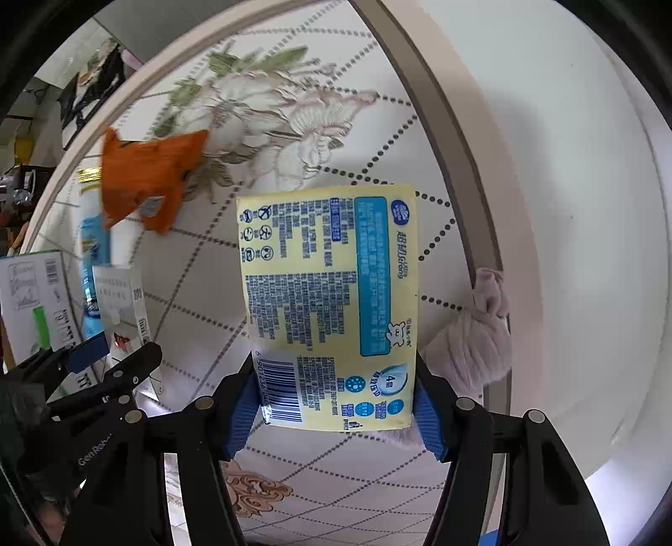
| Euclidean the pale pink cloth at pixel (x=479, y=332)–the yellow tissue pack at pixel (x=330, y=303) | 3.4 inches. |
| the yellow tissue pack at pixel (x=330, y=303)_width | 2.3 inches. |
| the yellow tissue pack at pixel (x=330, y=303) camera distance | 3.2 inches. |
